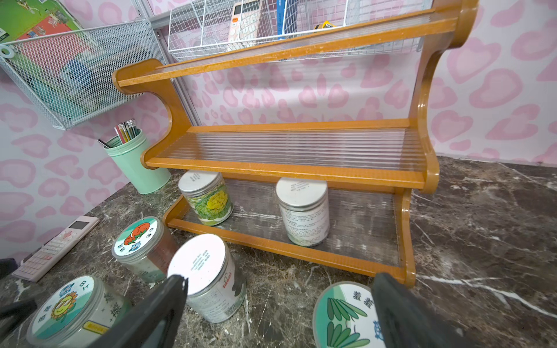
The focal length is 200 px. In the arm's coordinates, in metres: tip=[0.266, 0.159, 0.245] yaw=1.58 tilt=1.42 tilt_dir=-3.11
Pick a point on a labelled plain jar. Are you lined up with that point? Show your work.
Labelled plain jar: pixel (302, 195)
Where the gripper would land if lowered vertically: below the picture
Offset right in the picture ~ 0.018 m
Offset up in the picture ~ 0.186 m
Picture right, in the arm's axes = (cos(yaw), sin(yaw)) = (cos(1.58), sin(1.58)) = (-0.009, 1.000)
Picture up, in the arm's axes = (-sin(yaw), cos(yaw)) = (-1.000, -0.009)
Move = offset right * picture right + offset up * picture up = 0.018 * (-0.009, 1.000) + 0.186 * (-1.000, -0.009) = (-0.186, 0.016) m
New position = tip + move = (0.266, 0.159) + (-0.186, 0.016) = (0.080, 0.175) m
Length of the move = sqrt((-0.186)**2 + 0.016**2) = 0.187 m
Lined up (within 0.02 m)? 0.187 >= 0.02, so no
